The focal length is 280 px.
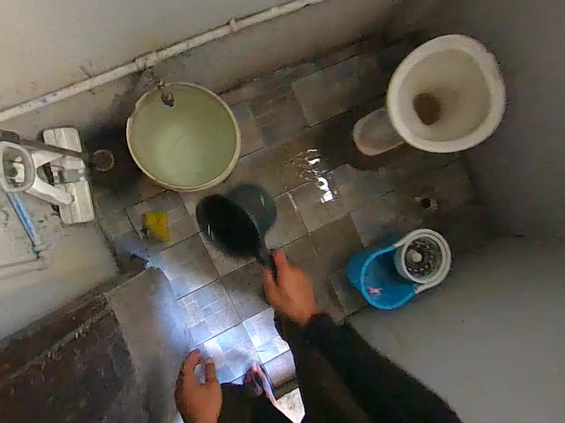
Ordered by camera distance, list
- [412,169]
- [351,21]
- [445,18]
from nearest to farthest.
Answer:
[445,18] → [351,21] → [412,169]

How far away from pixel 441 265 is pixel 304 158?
2.294ft

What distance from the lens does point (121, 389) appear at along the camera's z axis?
0.542m

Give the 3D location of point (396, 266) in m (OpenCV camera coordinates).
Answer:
(0.444, 0.216, 1.076)

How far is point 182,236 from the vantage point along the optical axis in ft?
3.499

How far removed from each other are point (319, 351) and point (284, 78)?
1021 millimetres

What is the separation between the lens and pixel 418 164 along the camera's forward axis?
3.995ft

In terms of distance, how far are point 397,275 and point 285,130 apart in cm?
74.8

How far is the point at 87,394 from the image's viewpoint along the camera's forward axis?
1.482ft

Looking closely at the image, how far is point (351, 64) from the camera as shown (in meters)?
1.200

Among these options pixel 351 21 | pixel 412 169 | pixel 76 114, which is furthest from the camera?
pixel 412 169

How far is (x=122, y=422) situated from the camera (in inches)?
20.25

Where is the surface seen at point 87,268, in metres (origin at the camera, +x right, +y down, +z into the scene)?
(-0.626, 0.184, 0.885)

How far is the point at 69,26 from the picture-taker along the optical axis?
2.043 feet

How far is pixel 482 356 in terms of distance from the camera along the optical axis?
32.01 inches

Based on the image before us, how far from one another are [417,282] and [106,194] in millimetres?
1213

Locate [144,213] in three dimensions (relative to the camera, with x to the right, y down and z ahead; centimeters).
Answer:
(-52.8, 0.6, 105.9)

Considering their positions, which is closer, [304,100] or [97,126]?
[97,126]

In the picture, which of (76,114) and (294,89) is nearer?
(76,114)

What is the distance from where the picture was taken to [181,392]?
51.9 cm

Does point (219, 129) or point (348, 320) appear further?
point (348, 320)

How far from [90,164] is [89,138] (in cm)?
8.3

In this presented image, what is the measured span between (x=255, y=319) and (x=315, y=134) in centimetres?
83.3
